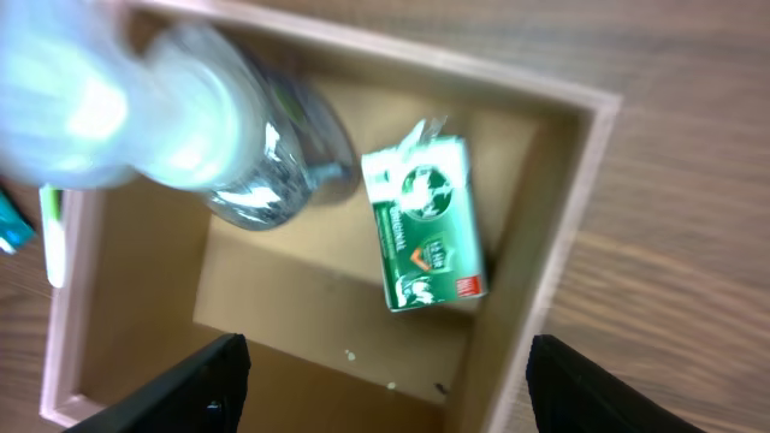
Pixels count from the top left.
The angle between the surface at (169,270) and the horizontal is 88°.
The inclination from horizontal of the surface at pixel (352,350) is 1°.
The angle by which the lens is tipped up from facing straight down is 11°.
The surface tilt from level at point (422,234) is 3°.
